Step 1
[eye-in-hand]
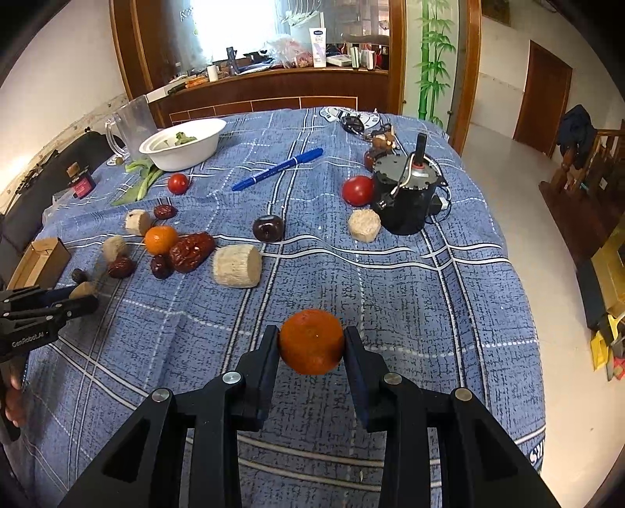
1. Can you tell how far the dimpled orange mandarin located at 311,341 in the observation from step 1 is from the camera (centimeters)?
10.3 centimeters
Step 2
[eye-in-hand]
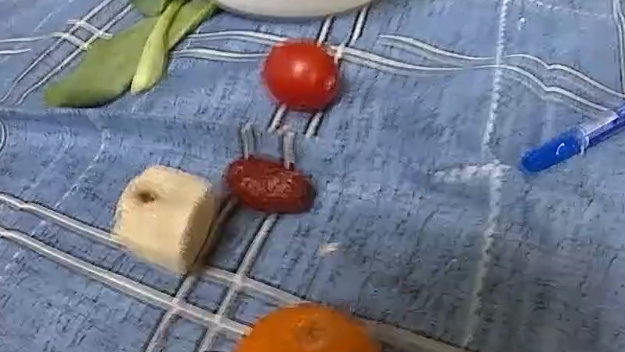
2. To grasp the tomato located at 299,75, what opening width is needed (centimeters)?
3.1 centimeters
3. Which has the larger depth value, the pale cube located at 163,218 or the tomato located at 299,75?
The tomato
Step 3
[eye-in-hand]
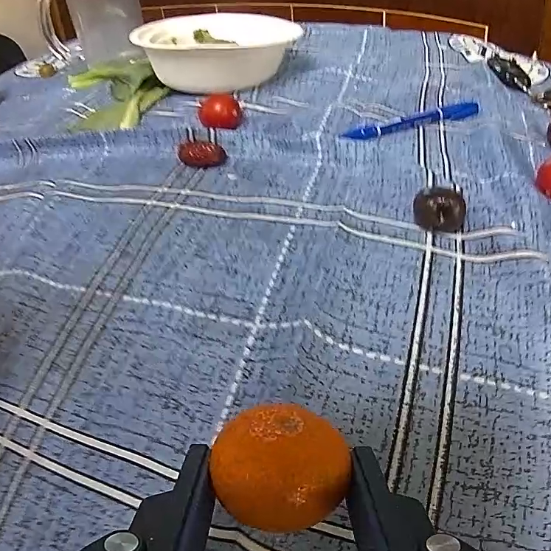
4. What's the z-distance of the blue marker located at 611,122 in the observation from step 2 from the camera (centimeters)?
16.0 centimeters
